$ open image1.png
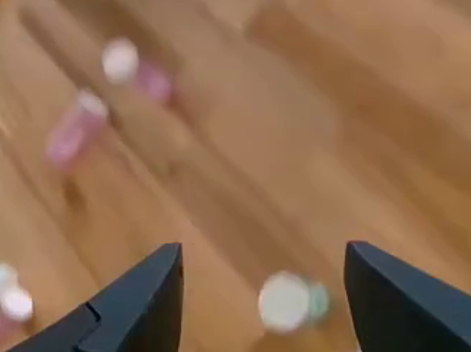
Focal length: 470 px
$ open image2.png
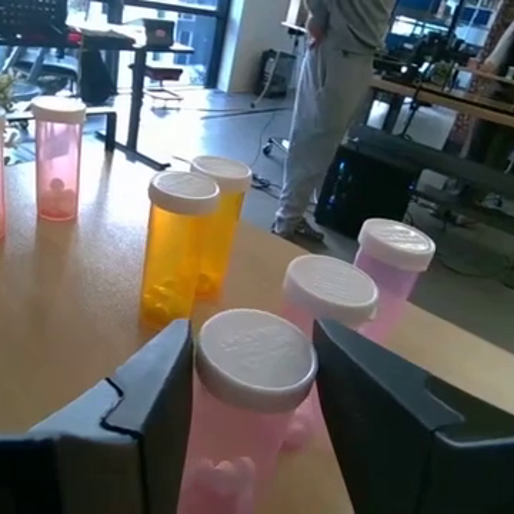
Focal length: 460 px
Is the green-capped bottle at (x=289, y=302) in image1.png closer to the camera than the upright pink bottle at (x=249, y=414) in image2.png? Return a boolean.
False
